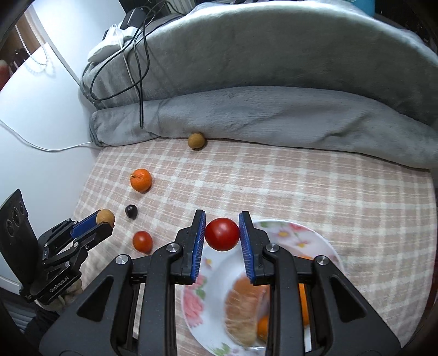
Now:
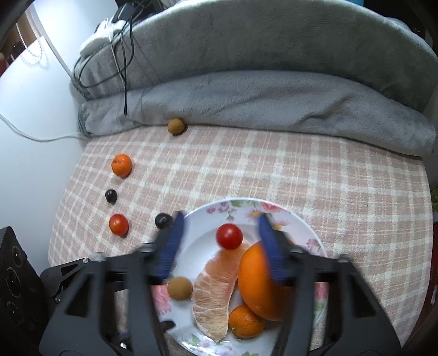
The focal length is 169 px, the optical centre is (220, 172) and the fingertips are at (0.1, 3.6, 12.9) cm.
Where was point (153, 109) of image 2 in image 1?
[171, 123]
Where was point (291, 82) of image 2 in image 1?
[312, 101]
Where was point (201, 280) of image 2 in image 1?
[230, 297]
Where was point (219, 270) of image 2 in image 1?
[247, 287]
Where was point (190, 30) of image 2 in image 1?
[211, 43]
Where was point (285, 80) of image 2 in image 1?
[307, 98]
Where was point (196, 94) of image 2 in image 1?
[218, 109]
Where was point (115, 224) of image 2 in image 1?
[140, 242]
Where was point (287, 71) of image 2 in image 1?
[308, 88]
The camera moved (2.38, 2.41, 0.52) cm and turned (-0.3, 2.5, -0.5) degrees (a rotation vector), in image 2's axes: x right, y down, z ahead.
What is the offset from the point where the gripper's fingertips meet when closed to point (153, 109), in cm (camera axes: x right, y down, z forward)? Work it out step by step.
Match in image 1: (171, 123)
Lens distortion: too large to triangulate
Depth by eye ≈ 28.1 cm
Right of the camera ≈ -12.4 cm
Down from the camera ≈ -11.7 cm
Offset = (right, down, depth) − fingertips = (-12.4, -11.7, 28.1) − (0.1, 3.6, 12.9) = (-12.5, -15.3, 15.2) cm
Between the fingers? no
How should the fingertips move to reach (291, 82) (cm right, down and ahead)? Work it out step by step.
Match in image 1: (312, 101)
Lens distortion: too large to triangulate
Depth by eye ≈ 19.5 cm
Right of the camera ≈ 9.8 cm
Down from the camera ≈ -12.5 cm
Offset = (right, down, depth) − fingertips = (9.8, -12.5, 19.5) − (0.1, 3.6, 12.9) = (9.7, -16.1, 6.6) cm
Between the fingers? no
